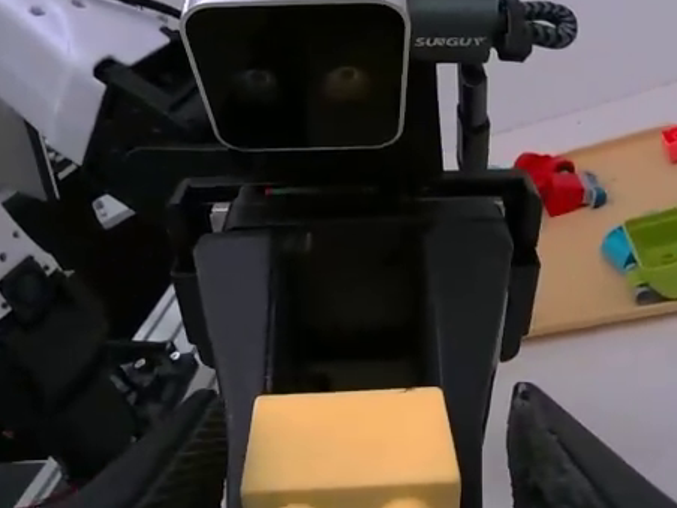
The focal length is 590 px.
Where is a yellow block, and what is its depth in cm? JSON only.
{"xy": [351, 472], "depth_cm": 8.8}
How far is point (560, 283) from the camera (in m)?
0.48
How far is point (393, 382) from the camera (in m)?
0.15
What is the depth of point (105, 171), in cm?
24.7
